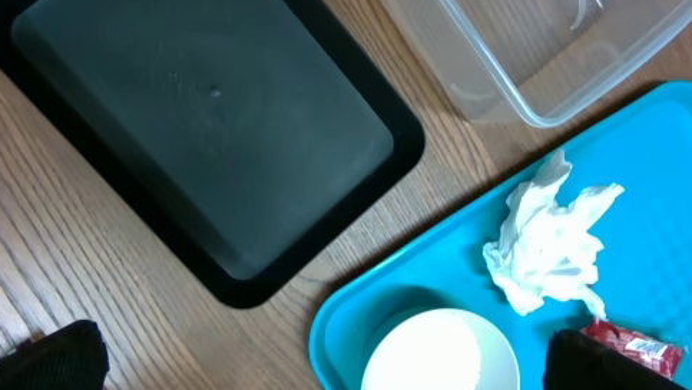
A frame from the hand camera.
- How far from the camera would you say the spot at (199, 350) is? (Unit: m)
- about 0.347 m
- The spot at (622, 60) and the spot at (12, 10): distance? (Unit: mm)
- about 411 mm
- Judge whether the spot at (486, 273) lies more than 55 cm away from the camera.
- no
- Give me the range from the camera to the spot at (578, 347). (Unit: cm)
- about 8.8 cm
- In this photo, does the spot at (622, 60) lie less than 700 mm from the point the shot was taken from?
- yes
